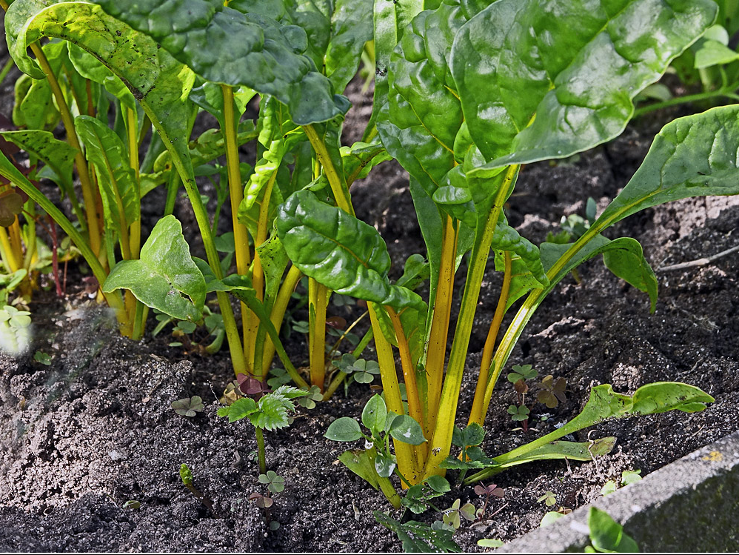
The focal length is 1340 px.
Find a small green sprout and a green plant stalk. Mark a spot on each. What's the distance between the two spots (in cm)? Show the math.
Small green sprout: at (265, 414), depth: about 76.2 cm
Green plant stalk: at (380, 339), depth: about 79.8 cm
Offset in the image plane: about 7.6 cm
Depth offset = 79.8 - 76.2 = 3.6 cm
Distance = sqrt(offset in the image plane^2 + depth offset^2) = sqrt(7.6^2 + 3.6^2) = 8.4 cm
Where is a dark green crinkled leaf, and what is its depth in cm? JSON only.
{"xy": [189, 12], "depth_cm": 67.2}
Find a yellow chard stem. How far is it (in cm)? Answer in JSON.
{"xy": [466, 330], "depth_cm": 78.4}
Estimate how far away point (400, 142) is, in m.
0.754
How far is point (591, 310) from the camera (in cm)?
97.7
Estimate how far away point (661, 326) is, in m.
0.944
